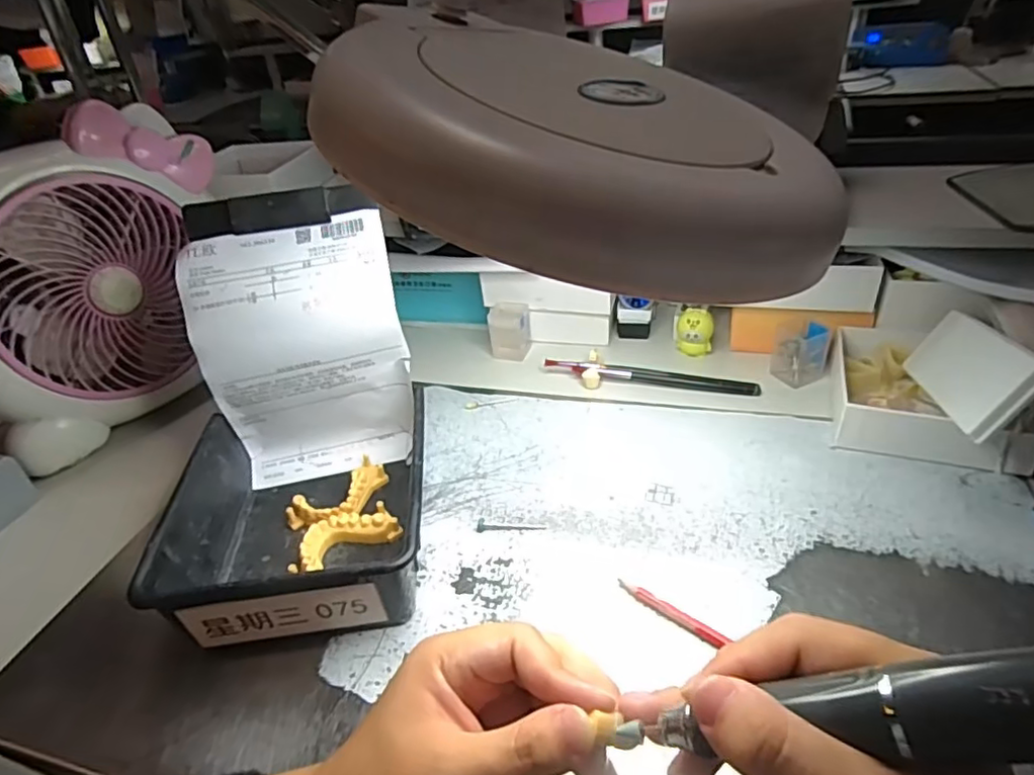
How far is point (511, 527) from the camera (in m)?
0.436
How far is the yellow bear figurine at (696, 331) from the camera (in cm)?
59.1
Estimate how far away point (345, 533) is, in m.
0.421
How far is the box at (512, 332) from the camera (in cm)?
62.6
